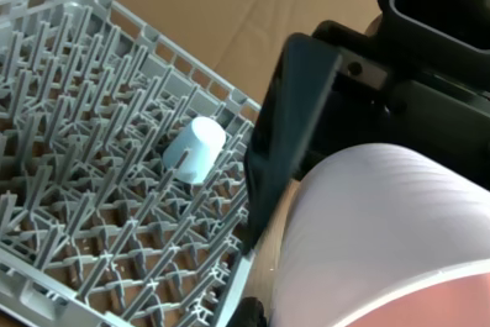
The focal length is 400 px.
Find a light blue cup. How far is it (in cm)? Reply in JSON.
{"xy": [201, 137], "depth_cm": 57.0}
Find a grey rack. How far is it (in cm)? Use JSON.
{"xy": [40, 94], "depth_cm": 56.4}
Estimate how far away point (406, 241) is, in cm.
6.7
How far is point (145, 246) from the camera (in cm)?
52.0
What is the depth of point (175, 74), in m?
0.719
